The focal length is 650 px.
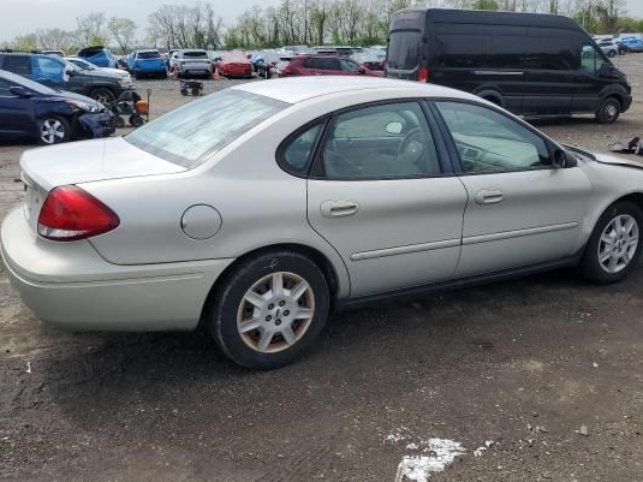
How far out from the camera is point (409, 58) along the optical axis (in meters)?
13.0

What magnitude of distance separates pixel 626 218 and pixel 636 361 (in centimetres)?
140

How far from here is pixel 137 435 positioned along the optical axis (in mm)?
3008

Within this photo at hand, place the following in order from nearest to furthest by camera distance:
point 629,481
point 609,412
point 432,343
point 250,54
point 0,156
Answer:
point 629,481 < point 609,412 < point 432,343 < point 0,156 < point 250,54

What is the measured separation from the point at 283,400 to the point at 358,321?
1.07 m

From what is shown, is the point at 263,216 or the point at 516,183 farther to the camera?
the point at 516,183

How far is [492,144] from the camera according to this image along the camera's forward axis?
166 inches

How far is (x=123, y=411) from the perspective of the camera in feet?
10.5

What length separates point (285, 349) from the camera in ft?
11.7

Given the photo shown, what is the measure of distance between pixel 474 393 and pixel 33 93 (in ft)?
34.2

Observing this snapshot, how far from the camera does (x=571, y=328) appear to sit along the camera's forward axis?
4.16 metres

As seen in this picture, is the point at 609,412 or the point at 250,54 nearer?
the point at 609,412

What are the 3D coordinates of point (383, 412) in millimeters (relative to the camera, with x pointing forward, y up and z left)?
(3211, -847, -308)

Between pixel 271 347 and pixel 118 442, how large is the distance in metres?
0.93

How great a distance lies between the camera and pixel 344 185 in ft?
11.6

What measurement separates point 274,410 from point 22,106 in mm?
9938

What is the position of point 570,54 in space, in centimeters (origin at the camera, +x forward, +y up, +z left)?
(1409, 407, -544)

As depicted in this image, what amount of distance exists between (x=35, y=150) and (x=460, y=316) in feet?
9.59

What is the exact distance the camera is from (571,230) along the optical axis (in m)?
4.47

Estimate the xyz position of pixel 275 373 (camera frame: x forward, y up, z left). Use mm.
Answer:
(3553, -722, 249)

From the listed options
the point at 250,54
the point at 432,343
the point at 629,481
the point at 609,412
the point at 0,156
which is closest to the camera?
the point at 629,481

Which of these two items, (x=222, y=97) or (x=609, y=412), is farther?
(x=222, y=97)

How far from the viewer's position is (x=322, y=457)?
9.47 feet
